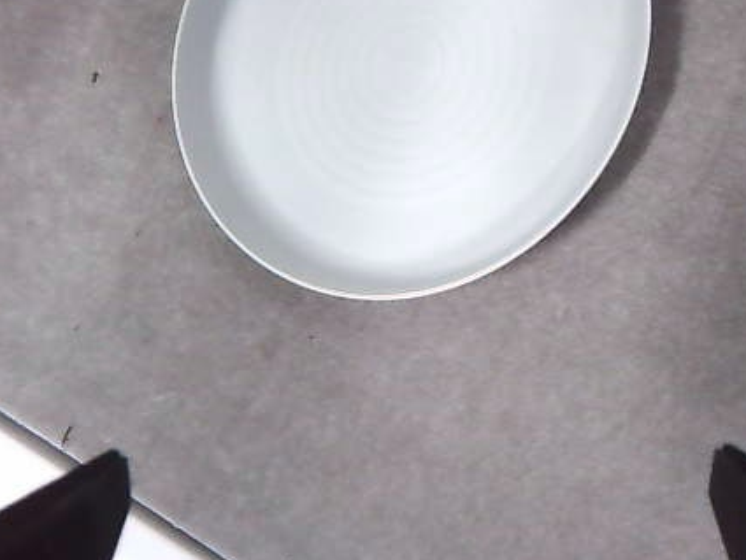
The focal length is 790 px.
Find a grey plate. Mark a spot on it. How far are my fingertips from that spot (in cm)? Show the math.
Where the fingertips would meet: pixel (425, 473), depth ≈ 12.3 cm
Grey plate: pixel (416, 65), depth ≈ 30.1 cm
Forward = object depth - fingertip depth = 30.1 - 12.3 = 17.8 cm
Right of the fingertips ≈ -0.2 cm
Down from the fingertips ≈ -11.3 cm
Distance = √(forward² + right² + down²) = √(17.8² + (-0.2)² + (-11.3)²) = 21.1 cm
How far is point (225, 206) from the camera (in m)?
0.309
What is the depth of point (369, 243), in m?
0.298
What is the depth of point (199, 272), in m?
0.328
